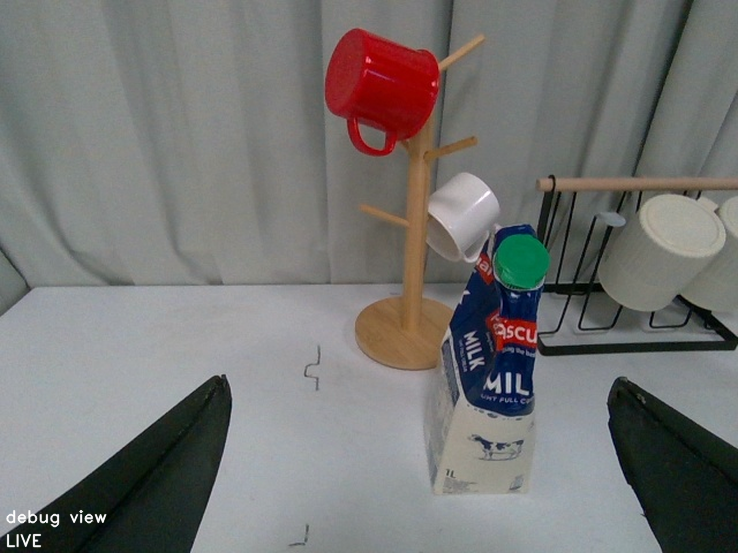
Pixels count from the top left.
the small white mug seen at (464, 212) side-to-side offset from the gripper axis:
Right by 8.4 centimeters
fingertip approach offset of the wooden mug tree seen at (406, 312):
34.1 centimeters
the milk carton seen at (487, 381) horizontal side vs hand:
Right
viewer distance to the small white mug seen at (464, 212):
44.4 centimeters
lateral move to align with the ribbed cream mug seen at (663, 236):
Right by 25.1 centimeters
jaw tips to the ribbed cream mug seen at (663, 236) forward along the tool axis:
29.1 centimeters
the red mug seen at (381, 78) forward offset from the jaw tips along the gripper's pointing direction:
28.6 centimeters
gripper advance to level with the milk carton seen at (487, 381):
13.1 centimeters
